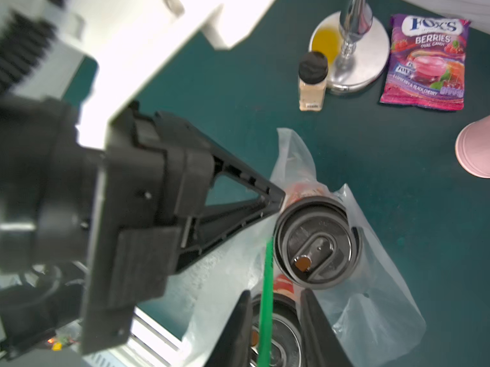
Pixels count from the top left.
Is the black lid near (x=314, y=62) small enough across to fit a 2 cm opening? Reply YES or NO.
NO
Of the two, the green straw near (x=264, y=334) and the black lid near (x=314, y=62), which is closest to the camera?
green straw
